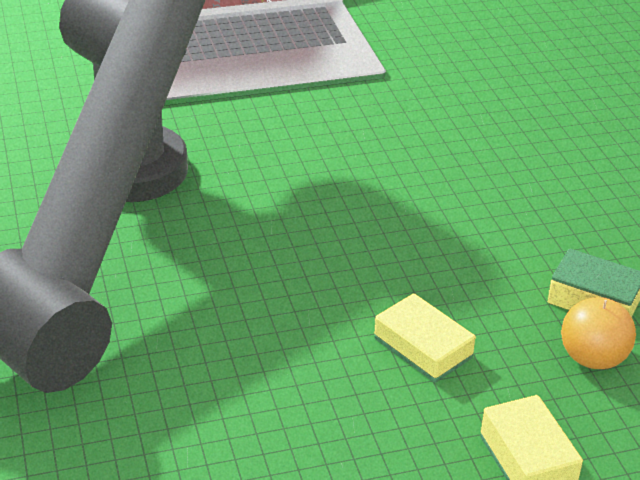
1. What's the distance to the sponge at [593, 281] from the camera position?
about 1.39 m
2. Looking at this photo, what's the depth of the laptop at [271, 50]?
about 1.82 m
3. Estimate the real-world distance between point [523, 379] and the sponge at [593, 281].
about 0.15 m
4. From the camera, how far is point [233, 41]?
about 1.83 m
